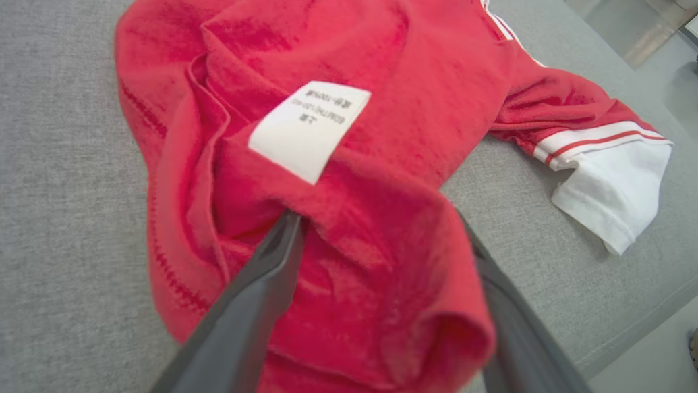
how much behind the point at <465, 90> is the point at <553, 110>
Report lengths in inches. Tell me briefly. 1.6 inches behind.
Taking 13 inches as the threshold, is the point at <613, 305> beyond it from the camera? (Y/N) N
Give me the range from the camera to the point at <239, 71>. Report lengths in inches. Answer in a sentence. Its depth is about 5.2 inches.
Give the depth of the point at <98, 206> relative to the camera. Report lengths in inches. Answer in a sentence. The point at <98, 206> sits about 4.9 inches away.
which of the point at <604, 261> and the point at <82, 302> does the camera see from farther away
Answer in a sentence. My answer is the point at <604, 261>.
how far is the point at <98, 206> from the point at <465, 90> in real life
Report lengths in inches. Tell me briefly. About 6.8 inches, straight-line.
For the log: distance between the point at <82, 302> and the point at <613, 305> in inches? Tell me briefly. 11.4 inches
